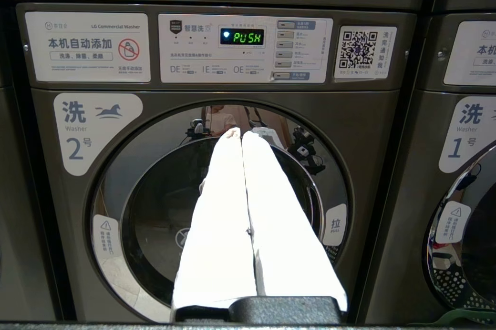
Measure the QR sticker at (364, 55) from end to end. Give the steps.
True span: about 8.4 cm
Opposite edges: (364, 78), (365, 26)
Span in pixels = sqrt((365 - 364)^2 + (78 - 26)^2) = 52 px
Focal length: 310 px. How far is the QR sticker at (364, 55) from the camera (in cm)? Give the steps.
Distance from the camera = focal length * true span / span in pixels = 310 * 8.4 / 52 = 50.1 cm
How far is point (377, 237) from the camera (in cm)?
71.9
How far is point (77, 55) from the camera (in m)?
0.496
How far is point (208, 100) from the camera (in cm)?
53.6
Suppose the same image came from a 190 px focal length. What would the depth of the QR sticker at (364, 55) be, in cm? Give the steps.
Distance from the camera = focal length * true span / span in pixels = 190 * 8.4 / 52 = 30.7 cm
